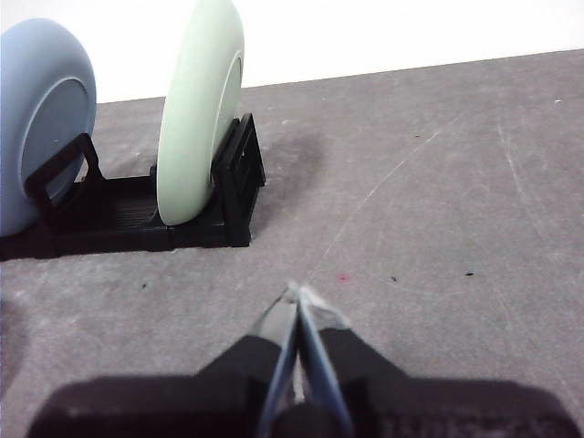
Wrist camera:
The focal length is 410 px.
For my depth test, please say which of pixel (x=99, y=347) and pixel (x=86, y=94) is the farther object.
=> For pixel (x=99, y=347) versus pixel (x=86, y=94), the deeper object is pixel (x=86, y=94).
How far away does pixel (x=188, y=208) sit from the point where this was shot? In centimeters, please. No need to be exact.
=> From the viewpoint of this photo, pixel (x=188, y=208) is 32 centimetres away.
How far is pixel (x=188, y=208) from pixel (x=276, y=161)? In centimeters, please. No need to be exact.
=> The 3D distance between pixel (x=188, y=208) and pixel (x=276, y=161) comes to 19 centimetres.
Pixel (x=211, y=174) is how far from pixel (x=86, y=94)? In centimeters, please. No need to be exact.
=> The actual distance between pixel (x=86, y=94) and pixel (x=211, y=174) is close to 18 centimetres.
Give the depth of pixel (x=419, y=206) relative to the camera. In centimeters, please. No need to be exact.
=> Pixel (x=419, y=206) lies at roughly 38 centimetres from the camera.
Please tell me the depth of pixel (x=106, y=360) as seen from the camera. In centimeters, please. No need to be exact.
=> The distance from the camera to pixel (x=106, y=360) is 27 centimetres.
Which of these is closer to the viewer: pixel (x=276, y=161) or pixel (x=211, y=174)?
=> In the depth comparison of pixel (x=276, y=161) and pixel (x=211, y=174), the closer one is pixel (x=211, y=174).
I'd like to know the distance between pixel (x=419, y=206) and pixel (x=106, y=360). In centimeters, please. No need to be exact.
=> Going straight from pixel (x=419, y=206) to pixel (x=106, y=360) covers 28 centimetres.
